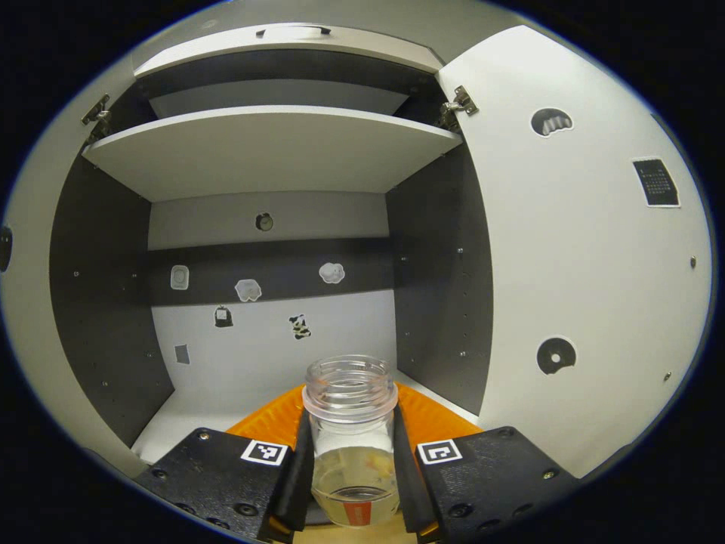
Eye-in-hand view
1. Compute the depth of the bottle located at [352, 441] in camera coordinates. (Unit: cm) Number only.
8.2
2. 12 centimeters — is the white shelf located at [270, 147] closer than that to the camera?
No
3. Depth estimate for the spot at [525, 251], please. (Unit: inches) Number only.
7.6
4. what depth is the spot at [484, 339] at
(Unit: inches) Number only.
10.0
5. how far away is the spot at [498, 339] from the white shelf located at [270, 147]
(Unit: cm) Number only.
37.3
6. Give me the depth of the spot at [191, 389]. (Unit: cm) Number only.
33.4
